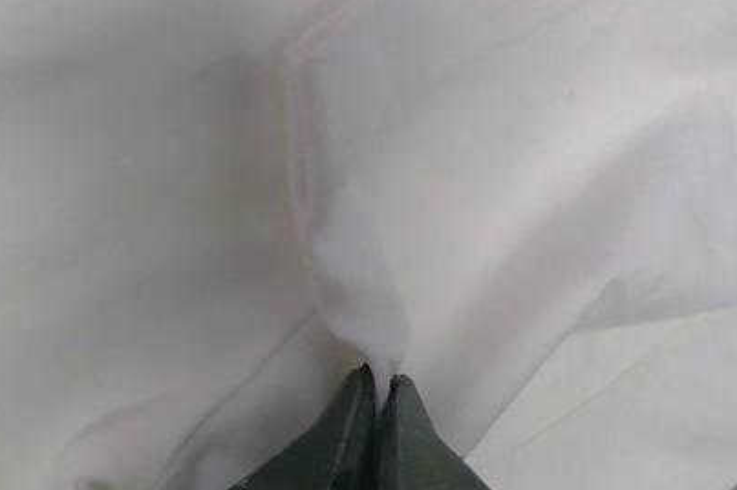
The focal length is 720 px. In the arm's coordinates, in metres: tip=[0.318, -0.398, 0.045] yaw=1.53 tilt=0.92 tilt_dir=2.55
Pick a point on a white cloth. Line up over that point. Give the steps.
White cloth: at (595, 103)
Spot straight below the gripper: (335, 369)
Error right in the picture ≈ 0.063 m
Error up in the picture ≈ 0.065 m
Picture right, in the arm's axes = (cos(yaw), sin(yaw)) = (cos(1.53), sin(1.53)) = (0.041, 0.999)
Picture up, in the arm's axes = (-sin(yaw), cos(yaw)) = (-0.999, 0.041)
Move = error right · picture right + error up · picture up = 0.063 · (0.041, 0.999) + 0.065 · (-0.999, 0.041) = (-0.062, 0.066) m
New position = tip + move = (0.318, -0.398) + (-0.062, 0.066) = (0.256, -0.332) m
Distance to move = √((-0.062)² + 0.066²) = 0.091 m
Already lined up (within 0.02 m)? 0.091 ≥ 0.02, so no
